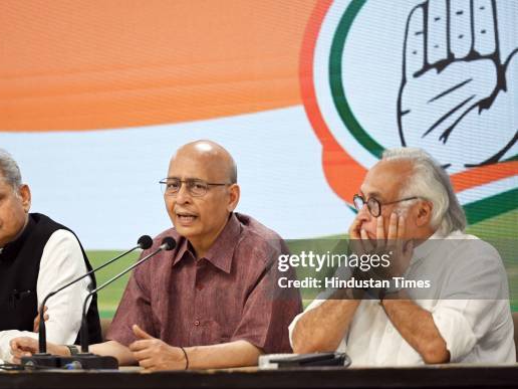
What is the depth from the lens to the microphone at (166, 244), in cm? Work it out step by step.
Opposite edges: (166, 236), (101, 369)
Physical size parallel to the image plane ≈ 40.6 cm
Size in pixels = √((166 - 101)² + (369 - 236)²) = 148 px
Focal length ≈ 1990 px
Depth = focal length · physical size / size in pixels = 1990 · 40.6 / 148 = 545.9 cm
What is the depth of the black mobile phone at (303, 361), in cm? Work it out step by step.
Opposite edges: (267, 361), (349, 359)
Physical size parallel to the image plane ≈ 20.3 cm
Size in pixels = √((349 - 267)² + (361 - 359)²) = 82 px
Depth = focal length · physical size / size in pixels = 1990 · 20.3 / 82 = 492.6 cm
